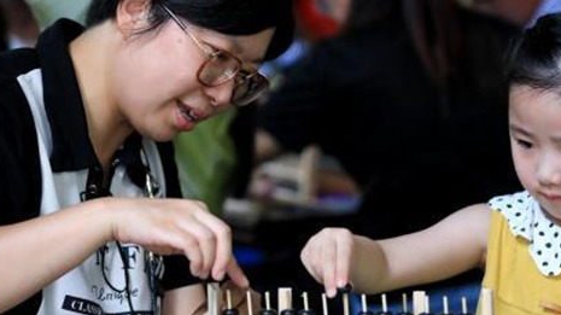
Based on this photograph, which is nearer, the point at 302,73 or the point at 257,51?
the point at 257,51

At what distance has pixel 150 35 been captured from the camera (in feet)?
7.34

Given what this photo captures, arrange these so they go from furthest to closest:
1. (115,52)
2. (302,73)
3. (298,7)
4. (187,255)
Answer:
(298,7) → (302,73) → (115,52) → (187,255)

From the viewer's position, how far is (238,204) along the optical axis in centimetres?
466

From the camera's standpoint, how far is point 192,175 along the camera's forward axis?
140 inches

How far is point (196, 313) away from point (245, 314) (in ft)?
0.31

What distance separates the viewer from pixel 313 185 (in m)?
5.03

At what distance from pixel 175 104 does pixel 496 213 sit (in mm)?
576

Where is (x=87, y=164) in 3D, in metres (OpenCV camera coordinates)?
(-0.29, 0.01, 2.28)

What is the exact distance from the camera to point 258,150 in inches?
195

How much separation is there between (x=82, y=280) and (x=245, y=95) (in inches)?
14.7

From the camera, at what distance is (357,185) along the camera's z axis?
448cm

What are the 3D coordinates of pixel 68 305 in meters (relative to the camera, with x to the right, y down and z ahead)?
(-0.32, 0.22, 2.26)

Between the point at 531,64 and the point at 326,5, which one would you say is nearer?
the point at 531,64

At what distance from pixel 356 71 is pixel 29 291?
7.22 ft

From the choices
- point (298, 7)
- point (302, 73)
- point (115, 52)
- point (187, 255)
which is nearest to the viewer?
point (187, 255)

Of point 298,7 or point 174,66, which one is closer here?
point 174,66

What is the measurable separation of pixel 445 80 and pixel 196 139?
80 cm

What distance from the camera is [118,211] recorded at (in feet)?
6.41

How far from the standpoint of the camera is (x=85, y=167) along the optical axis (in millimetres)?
2282

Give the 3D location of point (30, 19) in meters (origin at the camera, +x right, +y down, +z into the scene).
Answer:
(-0.80, -0.44, 4.79)

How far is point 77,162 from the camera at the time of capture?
2.27 m

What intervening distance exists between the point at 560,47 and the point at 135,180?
714 mm
